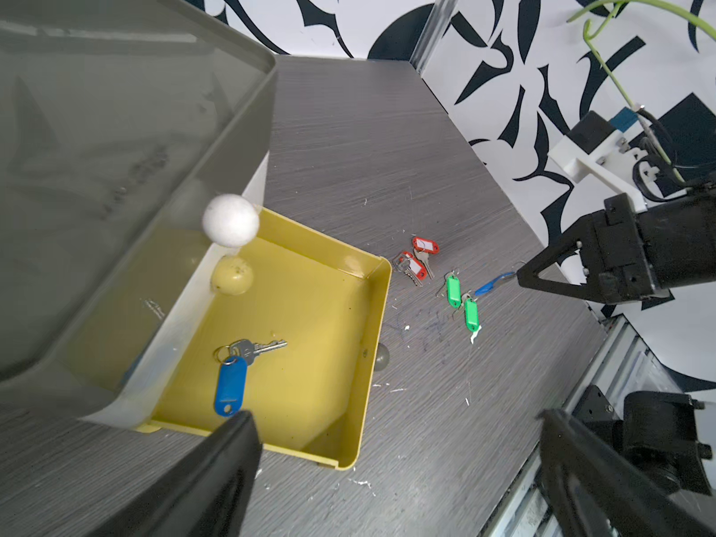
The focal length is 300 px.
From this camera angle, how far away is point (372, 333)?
335 mm

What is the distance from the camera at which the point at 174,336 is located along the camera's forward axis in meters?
0.208

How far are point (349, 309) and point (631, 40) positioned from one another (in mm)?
599

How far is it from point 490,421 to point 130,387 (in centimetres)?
37.7

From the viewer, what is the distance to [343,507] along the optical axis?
292 millimetres

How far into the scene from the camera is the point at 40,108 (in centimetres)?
13.9

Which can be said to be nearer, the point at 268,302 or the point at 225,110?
the point at 225,110

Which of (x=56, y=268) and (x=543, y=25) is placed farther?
(x=543, y=25)

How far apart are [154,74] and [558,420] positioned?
22.6 centimetres

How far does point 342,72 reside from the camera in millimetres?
602

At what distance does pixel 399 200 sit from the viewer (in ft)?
1.631

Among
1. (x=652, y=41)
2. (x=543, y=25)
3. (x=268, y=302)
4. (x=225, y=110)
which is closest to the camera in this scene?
(x=225, y=110)

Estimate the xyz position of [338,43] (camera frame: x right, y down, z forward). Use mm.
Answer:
(-38, -447, 631)

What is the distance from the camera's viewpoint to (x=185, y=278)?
0.602ft

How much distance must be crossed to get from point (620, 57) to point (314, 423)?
27.08 inches

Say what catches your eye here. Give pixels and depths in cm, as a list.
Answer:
- white knob [230, 227]: 17.2 cm
- grey knob [381, 356]: 33.1 cm
- yellow knob [231, 274]: 23.1 cm

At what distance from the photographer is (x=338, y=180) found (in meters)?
0.468

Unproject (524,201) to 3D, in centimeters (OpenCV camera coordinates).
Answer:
(39.3, -14.8, 65.8)
